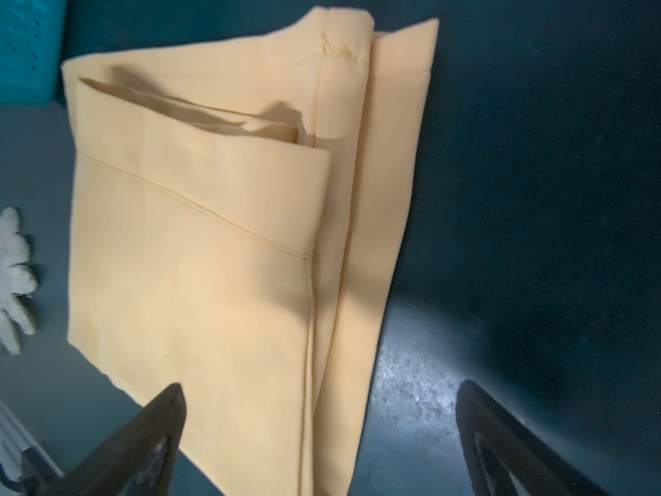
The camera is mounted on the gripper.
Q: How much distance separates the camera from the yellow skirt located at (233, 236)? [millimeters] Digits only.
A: 129
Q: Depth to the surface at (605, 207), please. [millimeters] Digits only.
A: 91
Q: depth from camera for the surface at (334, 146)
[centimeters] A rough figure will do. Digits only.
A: 11
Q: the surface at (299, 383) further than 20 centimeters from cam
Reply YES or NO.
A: NO.
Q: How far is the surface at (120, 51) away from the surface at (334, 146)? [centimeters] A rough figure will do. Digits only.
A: 19
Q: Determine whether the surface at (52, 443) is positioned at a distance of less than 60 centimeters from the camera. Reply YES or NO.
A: YES.
